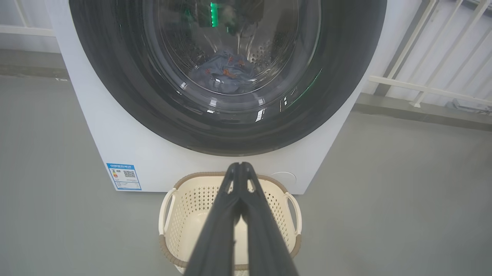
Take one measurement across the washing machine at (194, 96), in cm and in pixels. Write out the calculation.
Actual span ~ 58.4 cm
Edge pixels: (77, 96), (357, 96)
Span in the image = 357 - 77 = 280 px
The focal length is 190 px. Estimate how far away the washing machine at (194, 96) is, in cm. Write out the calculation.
Distance from the camera = focal length * actual span / span in the image = 190 * 58.4 / 280 = 39.6 cm
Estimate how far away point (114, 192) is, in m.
0.563
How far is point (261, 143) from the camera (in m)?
0.424
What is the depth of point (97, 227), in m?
0.472
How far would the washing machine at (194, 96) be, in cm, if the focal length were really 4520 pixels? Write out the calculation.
Distance from the camera = focal length * actual span / span in the image = 4520 * 58.4 / 280 = 942.7 cm
